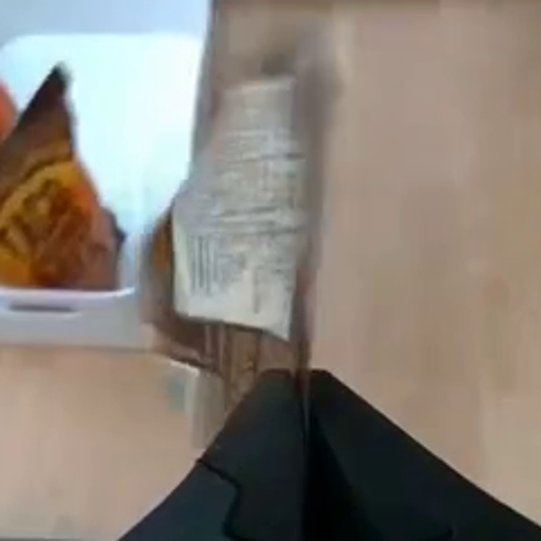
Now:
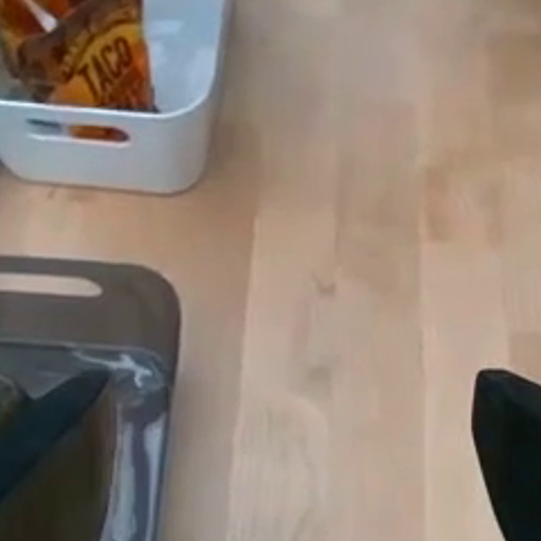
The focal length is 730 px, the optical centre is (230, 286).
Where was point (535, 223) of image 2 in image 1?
out of view
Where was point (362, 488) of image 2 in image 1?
out of view
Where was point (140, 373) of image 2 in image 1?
out of view
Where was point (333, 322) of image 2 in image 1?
hidden
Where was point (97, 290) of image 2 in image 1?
out of view
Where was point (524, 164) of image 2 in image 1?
out of view
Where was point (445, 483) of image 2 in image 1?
out of view
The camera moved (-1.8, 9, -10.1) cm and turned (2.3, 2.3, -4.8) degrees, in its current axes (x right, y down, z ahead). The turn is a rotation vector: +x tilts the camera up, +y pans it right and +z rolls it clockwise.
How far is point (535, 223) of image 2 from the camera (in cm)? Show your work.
Match in image 1: out of view, so can't triangulate
Estimated depth ≈ 41.4 cm
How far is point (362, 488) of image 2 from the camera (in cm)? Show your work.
Match in image 1: out of view, so can't triangulate
Estimated depth ≈ 35.1 cm
